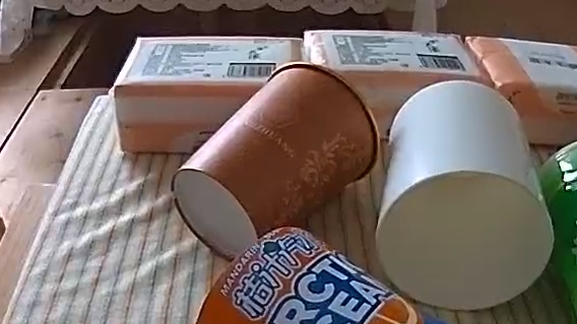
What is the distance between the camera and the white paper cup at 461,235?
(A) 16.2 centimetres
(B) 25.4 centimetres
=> B
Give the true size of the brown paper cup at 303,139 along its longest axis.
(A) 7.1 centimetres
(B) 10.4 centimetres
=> B
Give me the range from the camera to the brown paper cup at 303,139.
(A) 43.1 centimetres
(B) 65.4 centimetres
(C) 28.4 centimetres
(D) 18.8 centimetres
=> C
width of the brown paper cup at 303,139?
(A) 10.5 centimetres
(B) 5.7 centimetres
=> B
